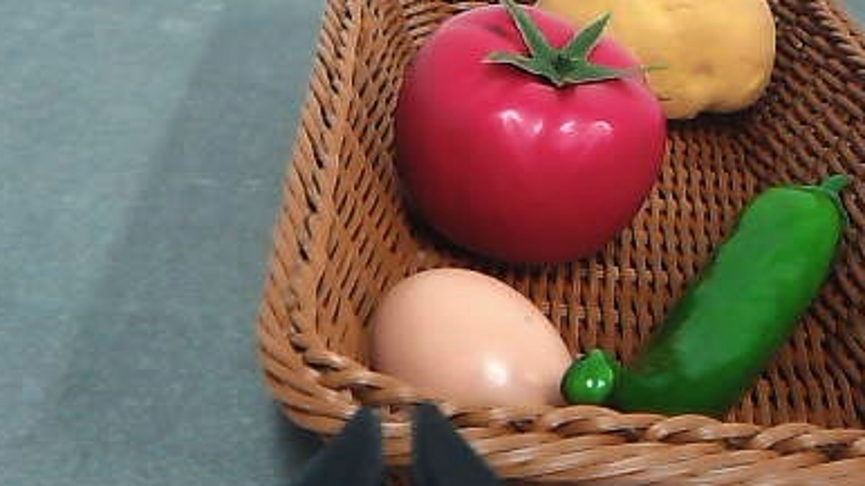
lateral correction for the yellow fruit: right
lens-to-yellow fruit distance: 377 mm
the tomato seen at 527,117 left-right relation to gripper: right
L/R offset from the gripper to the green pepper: 89 mm right
